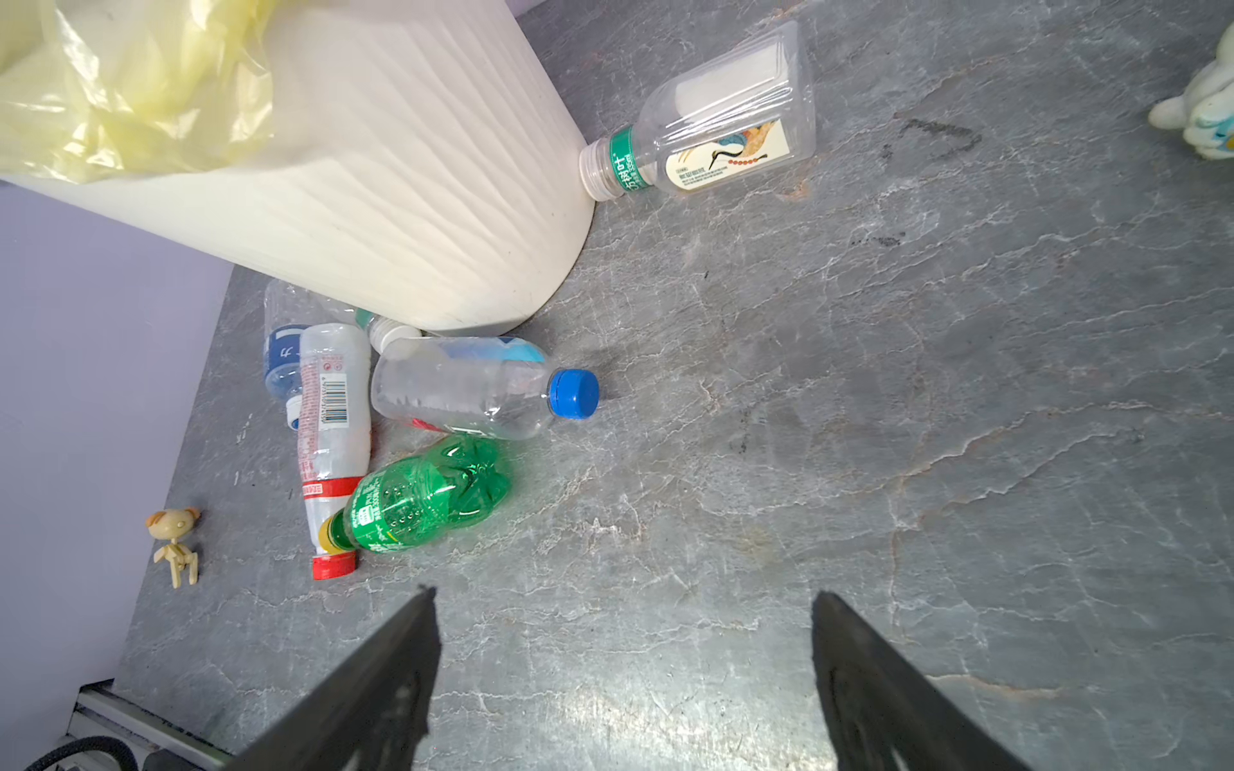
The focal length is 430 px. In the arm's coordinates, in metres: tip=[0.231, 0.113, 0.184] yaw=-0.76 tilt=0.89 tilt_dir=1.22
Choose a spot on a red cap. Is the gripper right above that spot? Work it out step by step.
Red cap: pixel (331, 566)
Where the gripper would land: (757, 562)
Gap right in the picture ≈ -0.341 m
Gap up in the picture ≈ -0.008 m
Picture right, in the arm's axes = (cos(yaw), sin(yaw)) = (cos(-0.76), sin(-0.76)) = (0.725, -0.689)
Picture up, in the arm's axes = (-sin(yaw), cos(yaw)) = (0.689, 0.725)
Move = gap right × picture right + gap up × picture up = -0.341 × (0.725, -0.689) + (-0.008) × (0.689, 0.725) = (-0.253, 0.229) m
Target = tip + move = (0.231, 0.113) + (-0.253, 0.229) = (-0.022, 0.342) m
Length of the move = √((-0.253)² + 0.229²) = 0.341 m
Lined up (within 0.02 m)? 0.341 ≥ 0.02, so no
